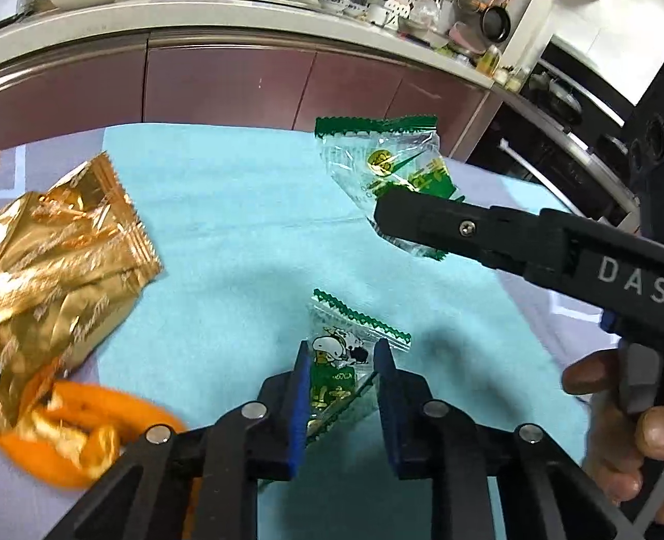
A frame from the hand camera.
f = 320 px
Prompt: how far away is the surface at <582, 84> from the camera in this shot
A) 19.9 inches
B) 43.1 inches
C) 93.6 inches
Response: B

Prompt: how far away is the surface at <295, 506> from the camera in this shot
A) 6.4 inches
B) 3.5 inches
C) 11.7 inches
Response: B

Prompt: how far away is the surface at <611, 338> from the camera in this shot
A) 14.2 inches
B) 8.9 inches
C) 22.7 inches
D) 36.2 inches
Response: B

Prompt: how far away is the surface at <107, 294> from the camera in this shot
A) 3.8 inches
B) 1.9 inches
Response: A

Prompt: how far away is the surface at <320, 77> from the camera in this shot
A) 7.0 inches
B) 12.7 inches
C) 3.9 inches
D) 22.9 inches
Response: D

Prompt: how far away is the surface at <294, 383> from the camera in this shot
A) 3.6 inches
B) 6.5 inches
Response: A

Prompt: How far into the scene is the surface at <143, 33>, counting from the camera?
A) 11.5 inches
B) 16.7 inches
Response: A

